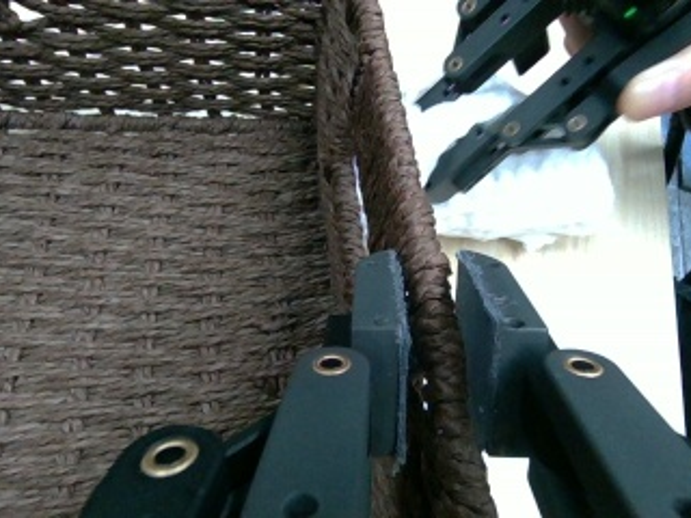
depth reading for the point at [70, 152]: 243 mm
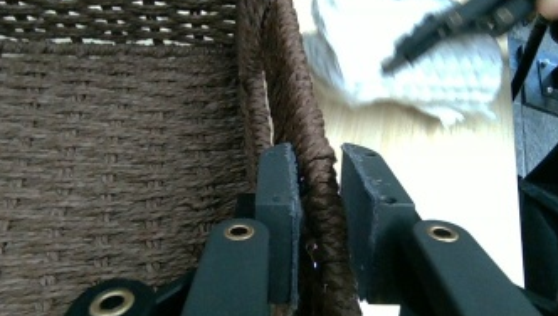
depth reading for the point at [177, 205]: 208 mm
